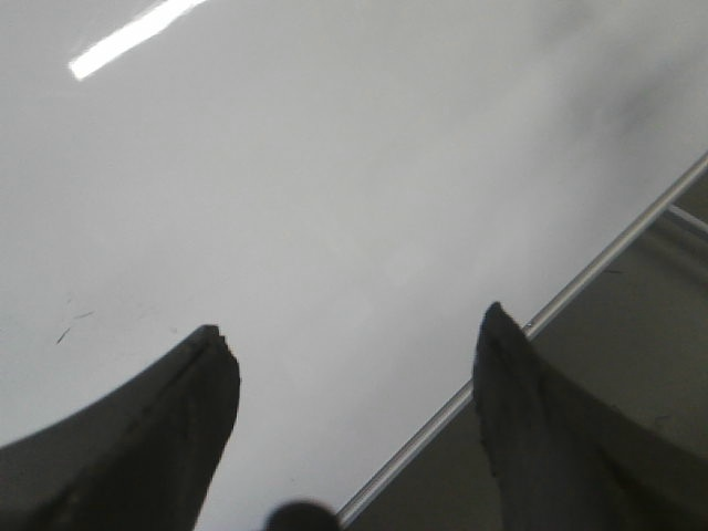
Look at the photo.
Q: Measure how much further back the silver aluminium rail at 575,292 is relative to point 290,216. Use m. Leave out the unit.
A: 0.139
Q: Is it the case that point 677,72 lies farther from the camera than point 564,455?
A: yes
Q: Would point 4,288 be farther from the viewpoint than point 544,290?
A: no
Q: Tell me the distance between the camera and point 242,190. Use m. Leave out the unit.
A: 0.371
Q: Let me know whether point 410,51 is farther from the camera than 0.3m.
A: yes
Q: How far apart are point 4,288 and the silver aluminium rail at 575,292 in real space, point to point in m? Leave out the unit.
A: 0.469
